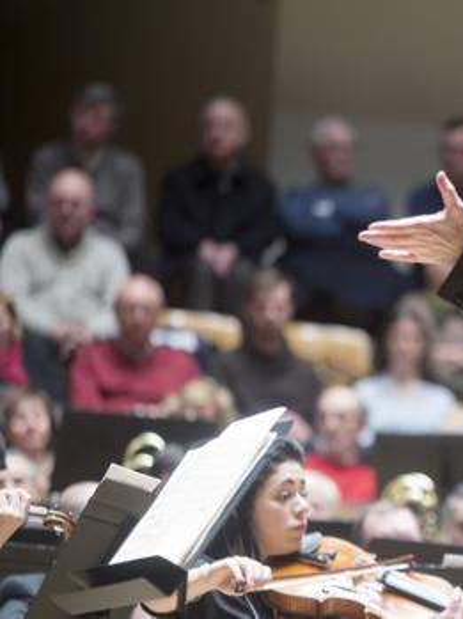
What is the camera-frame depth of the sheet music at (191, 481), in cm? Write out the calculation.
Edges: (108, 564), (287, 409)
Actual size across the view ≈ 43.9 cm
Size in the image = √((287 - 108)² + (564 - 409)²) = 237 px
Focal length ≈ 3820 px
Distance from the camera = focal length · actual size / size in the image = 3820 · 43.9 / 237 = 707.6 cm
